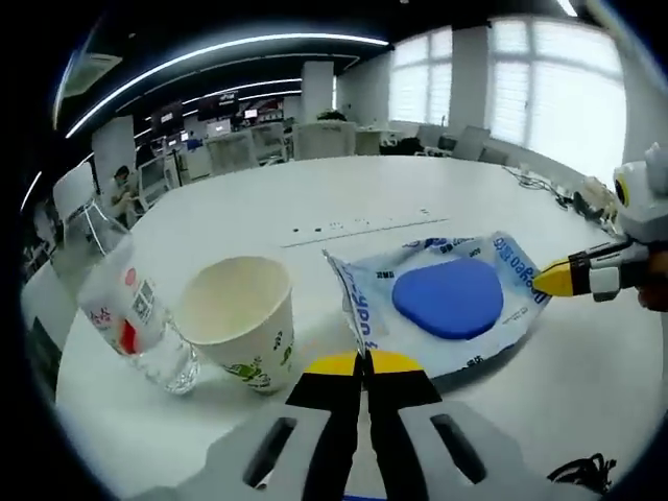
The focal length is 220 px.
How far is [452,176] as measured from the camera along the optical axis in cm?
65.4

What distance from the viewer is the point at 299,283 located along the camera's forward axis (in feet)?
0.760

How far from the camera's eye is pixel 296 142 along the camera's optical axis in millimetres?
1515

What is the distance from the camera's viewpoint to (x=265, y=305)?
0.139 metres

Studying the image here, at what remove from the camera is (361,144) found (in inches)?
105.35

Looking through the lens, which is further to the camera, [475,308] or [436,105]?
[436,105]

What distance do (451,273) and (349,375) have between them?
0.145 meters

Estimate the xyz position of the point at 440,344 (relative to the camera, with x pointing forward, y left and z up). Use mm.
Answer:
(142, -60, -63)

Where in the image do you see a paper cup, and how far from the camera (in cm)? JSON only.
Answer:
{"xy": [242, 318], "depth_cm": 13.9}

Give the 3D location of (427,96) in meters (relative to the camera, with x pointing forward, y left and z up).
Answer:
(2.708, -1.123, 2.563)

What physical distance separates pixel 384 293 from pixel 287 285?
82 millimetres

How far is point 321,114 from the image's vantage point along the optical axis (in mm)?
2744

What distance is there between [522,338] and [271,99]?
6.631 m

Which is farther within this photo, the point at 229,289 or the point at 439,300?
the point at 439,300

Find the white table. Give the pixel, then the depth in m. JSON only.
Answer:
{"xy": [344, 204], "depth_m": 0.410}

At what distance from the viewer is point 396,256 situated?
7.84 inches

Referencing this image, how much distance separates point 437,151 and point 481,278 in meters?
2.197

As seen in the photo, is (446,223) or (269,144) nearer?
(446,223)

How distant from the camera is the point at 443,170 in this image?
720 millimetres
